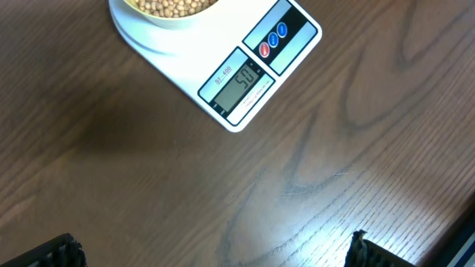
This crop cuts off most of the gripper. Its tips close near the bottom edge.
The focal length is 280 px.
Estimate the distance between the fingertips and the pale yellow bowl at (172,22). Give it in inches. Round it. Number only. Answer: 9
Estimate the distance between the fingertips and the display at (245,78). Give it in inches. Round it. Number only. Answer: 9
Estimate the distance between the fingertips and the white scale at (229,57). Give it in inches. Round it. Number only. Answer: 10
